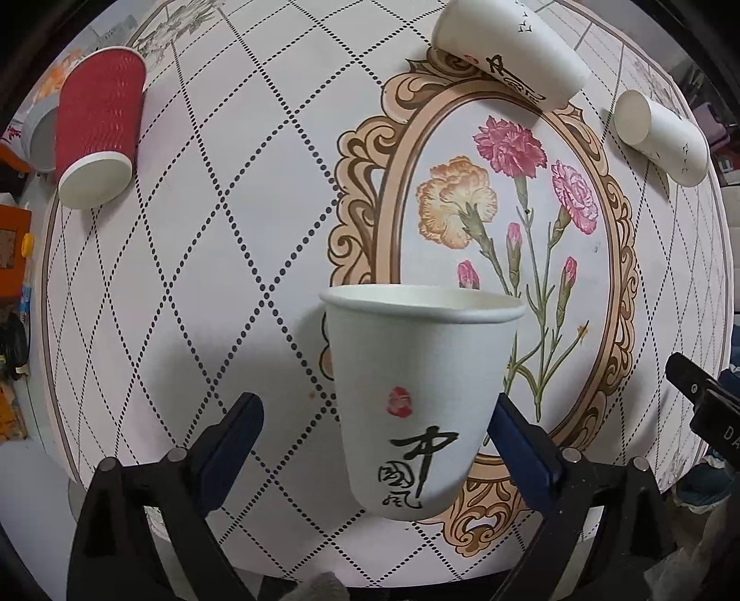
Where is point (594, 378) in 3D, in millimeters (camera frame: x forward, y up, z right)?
(139, -43, 144)

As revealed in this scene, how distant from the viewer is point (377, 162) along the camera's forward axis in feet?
0.435

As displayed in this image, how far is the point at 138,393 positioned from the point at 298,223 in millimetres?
156

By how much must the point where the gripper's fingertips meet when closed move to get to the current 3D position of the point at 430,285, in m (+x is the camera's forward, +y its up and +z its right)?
(0.004, 0.048, 0.028)

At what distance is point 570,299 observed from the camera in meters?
0.136

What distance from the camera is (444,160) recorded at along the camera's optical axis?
0.436 ft

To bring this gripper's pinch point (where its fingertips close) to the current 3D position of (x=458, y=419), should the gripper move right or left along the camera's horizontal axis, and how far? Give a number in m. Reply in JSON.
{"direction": "right", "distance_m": 0.025}

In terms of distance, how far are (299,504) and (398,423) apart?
0.119m

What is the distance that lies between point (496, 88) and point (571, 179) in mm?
78

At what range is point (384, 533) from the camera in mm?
141

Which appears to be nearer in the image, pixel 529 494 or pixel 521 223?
pixel 529 494

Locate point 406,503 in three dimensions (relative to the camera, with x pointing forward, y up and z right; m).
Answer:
(0.086, -0.069, 0.012)

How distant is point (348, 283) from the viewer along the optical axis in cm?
13.5

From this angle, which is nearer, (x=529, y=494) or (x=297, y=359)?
(x=529, y=494)

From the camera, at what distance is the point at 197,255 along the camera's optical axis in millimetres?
134

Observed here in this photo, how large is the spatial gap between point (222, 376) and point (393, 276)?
106mm

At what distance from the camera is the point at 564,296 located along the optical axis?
0.447 feet

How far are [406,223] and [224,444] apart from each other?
0.123 meters

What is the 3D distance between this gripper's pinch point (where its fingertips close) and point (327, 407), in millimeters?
27

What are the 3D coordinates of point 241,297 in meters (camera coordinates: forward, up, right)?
(0.135, 0.008, -0.067)

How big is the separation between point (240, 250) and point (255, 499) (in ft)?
0.496

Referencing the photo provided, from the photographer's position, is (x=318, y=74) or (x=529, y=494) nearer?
(x=529, y=494)

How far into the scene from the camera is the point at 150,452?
0.139m

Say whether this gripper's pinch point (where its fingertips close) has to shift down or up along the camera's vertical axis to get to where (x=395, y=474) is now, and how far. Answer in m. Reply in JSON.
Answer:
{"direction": "down", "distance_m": 0.018}

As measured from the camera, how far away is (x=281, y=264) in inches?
5.30
